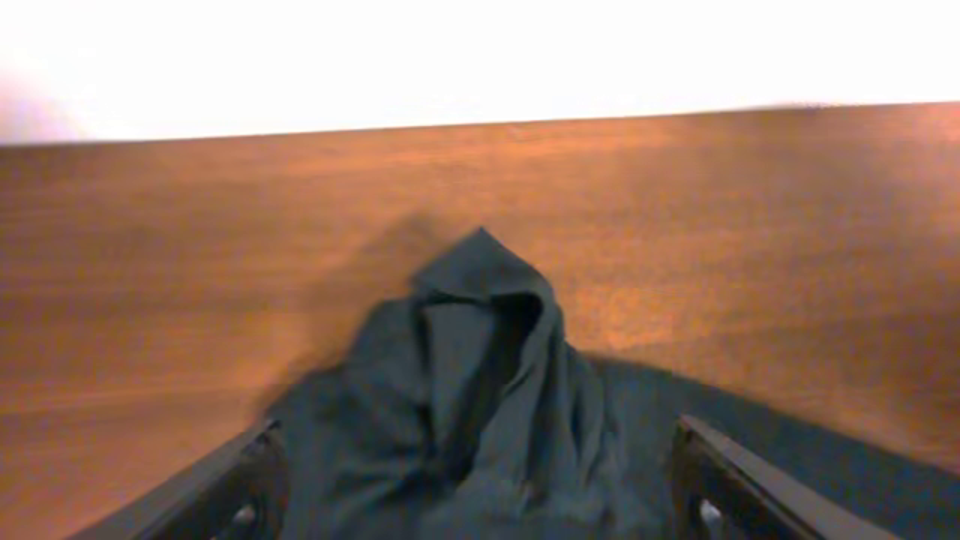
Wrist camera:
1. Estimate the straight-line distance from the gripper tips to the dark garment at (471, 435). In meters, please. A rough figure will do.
0.12 m
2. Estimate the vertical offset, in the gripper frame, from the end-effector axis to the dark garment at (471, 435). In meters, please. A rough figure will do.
down 0.09 m
